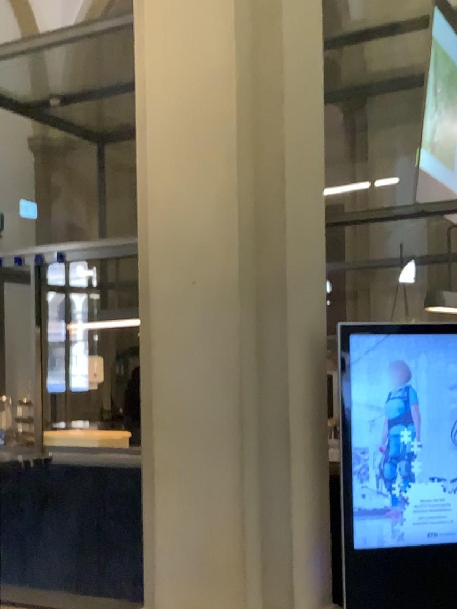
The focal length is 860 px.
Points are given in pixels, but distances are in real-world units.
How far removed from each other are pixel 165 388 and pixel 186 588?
1.03 metres

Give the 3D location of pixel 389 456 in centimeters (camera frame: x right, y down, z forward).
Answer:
(85, 80, 449)

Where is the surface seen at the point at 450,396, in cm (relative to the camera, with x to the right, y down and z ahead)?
(118, 49, 460)

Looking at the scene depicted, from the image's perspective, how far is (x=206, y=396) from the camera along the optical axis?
431cm

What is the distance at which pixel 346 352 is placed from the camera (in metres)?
4.50

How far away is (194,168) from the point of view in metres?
4.44

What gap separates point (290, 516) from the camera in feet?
14.2

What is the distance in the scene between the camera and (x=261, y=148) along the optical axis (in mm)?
4408

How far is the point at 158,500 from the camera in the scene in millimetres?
4451

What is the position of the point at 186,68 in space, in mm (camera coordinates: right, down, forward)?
(-221, -1220, 4510)

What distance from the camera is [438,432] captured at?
457 centimetres

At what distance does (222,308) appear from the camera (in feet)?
14.2

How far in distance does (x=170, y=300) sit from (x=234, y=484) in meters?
1.00

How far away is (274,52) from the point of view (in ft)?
14.6
